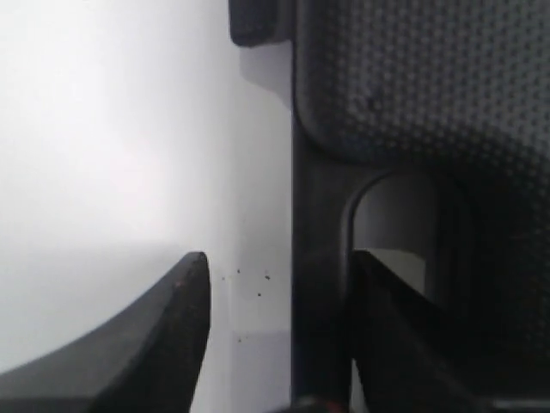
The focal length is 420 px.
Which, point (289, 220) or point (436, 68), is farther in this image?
point (289, 220)

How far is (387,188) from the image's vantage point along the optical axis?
0.426 feet

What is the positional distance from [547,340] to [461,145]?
0.135 feet

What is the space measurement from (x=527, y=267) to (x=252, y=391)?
9.8 cm

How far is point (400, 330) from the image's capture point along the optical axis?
0.256 feet

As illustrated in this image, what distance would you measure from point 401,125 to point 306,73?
20 millimetres

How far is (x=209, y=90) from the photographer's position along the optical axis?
13.0cm

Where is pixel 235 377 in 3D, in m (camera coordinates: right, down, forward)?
(-0.012, 0.063, 0.142)

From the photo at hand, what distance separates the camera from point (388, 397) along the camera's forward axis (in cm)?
8.6

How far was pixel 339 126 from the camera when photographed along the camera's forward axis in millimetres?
76

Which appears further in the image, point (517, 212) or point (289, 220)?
point (289, 220)

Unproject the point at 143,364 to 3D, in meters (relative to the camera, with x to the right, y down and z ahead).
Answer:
(-0.020, 0.026, 0.064)

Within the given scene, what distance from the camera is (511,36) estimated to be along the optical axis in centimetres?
7.1

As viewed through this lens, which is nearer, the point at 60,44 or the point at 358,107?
the point at 358,107

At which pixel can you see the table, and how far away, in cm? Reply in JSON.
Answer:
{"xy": [104, 129], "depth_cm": 13.4}

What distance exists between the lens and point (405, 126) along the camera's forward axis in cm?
7.4

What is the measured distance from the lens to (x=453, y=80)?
0.073m

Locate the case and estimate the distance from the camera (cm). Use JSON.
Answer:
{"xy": [412, 86], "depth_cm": 7.3}

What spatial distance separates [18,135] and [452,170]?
0.420 feet
